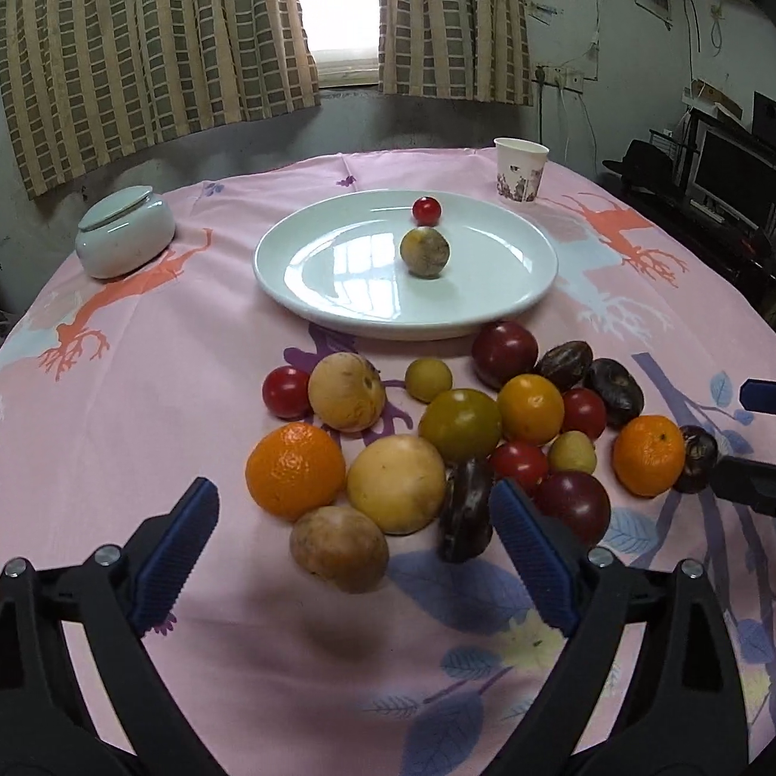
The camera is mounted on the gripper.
Operator: If this photo were mirrored by mistake, on which side of the paper cup would the mottled green-brown fruit at <334, 542> appear, right or left?
Robot: right
Operator: Where, left or right, would the paper cup be in a left-right mirrored copy of the picture?
Robot: left
Operator: If this picture were rotated 90 degrees clockwise, which of the mottled green-brown fruit at <334, 542> or the pale yellow fruit at <347, 394> would be further left?
Robot: the mottled green-brown fruit
